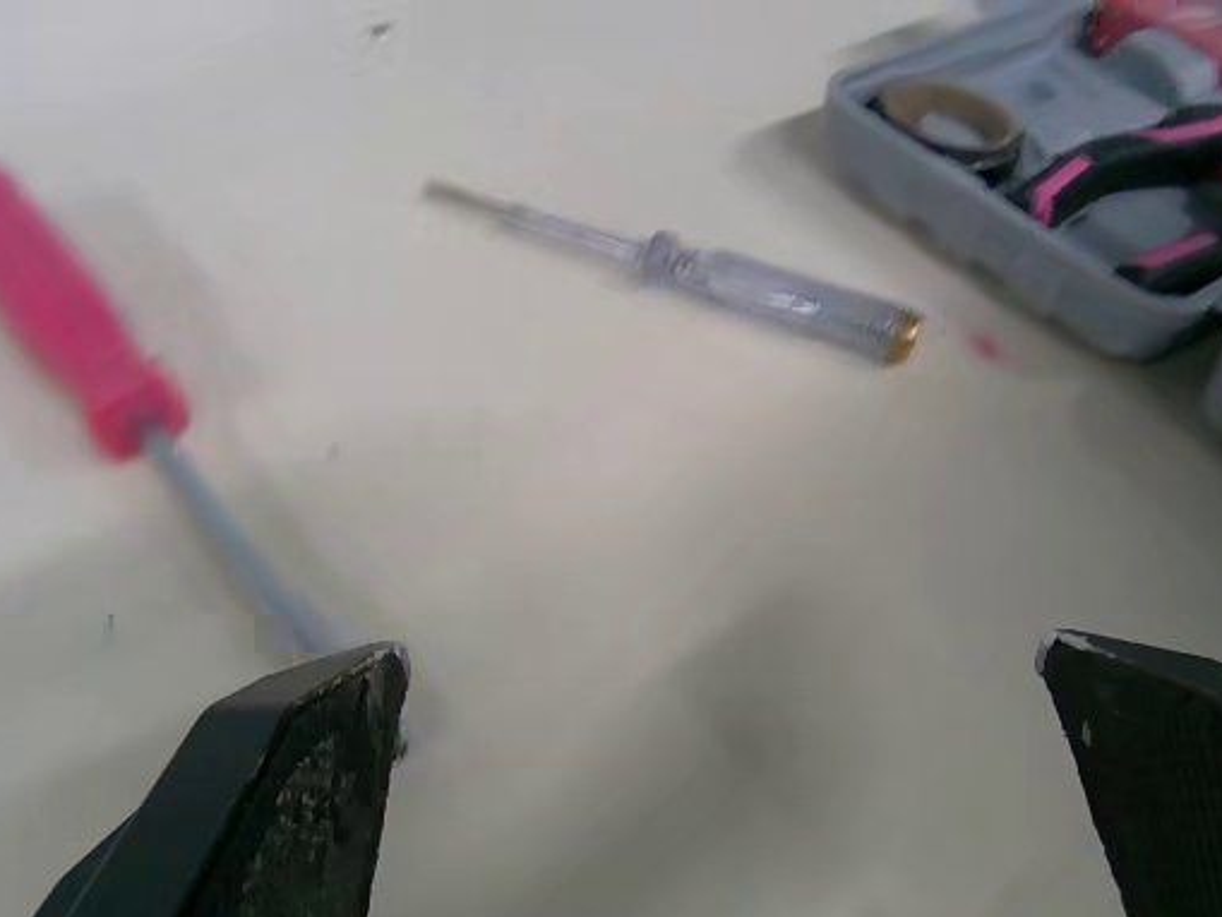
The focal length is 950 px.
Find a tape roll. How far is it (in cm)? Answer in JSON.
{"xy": [918, 102], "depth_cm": 25.6}
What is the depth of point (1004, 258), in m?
0.230
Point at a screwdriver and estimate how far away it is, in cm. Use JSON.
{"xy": [860, 322], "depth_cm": 21.7}
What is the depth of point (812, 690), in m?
0.164
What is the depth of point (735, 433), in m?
0.197
